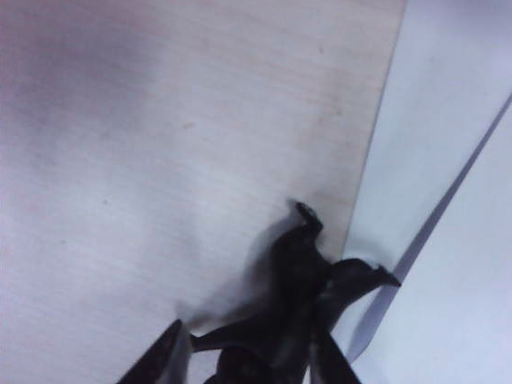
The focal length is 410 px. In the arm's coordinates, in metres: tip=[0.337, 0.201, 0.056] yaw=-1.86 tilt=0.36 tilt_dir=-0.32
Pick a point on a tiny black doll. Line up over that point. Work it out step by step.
Tiny black doll: pixel (296, 293)
Going straight down, the gripper lands at: (261, 277)
Gap right in the picture ≈ 0.010 m
Gap up in the picture ≈ 0.000 m
Picture right, in the arm's axes = (cos(yaw), sin(yaw)) = (cos(-1.86), sin(-1.86)) = (-0.285, -0.958)
Picture up, in the arm's axes = (-sin(yaw), cos(yaw)) = (0.958, -0.285)
Move = gap right * picture right + gap up * picture up = 0.010 * (-0.285, -0.958) + 0.000 * (0.958, -0.285) = (-0.003, -0.010) m
Goal = tip + move = (0.337, 0.201) + (-0.003, -0.010) = (0.334, 0.191) m
Length of the move = sqrt((-0.003)^2 + (-0.010)^2) = 0.010 m
Already lined up (within 0.02 m)? 0.010 < 0.02, so yes
